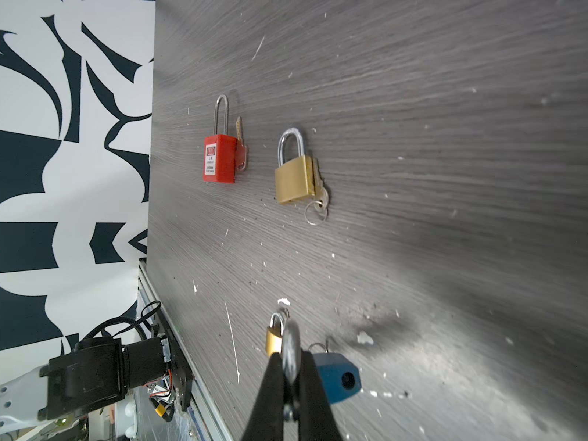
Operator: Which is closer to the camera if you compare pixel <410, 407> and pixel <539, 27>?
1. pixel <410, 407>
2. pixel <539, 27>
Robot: 2.
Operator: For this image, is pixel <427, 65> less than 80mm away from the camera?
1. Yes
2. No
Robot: 2.
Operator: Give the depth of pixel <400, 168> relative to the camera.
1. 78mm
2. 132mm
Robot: 2.
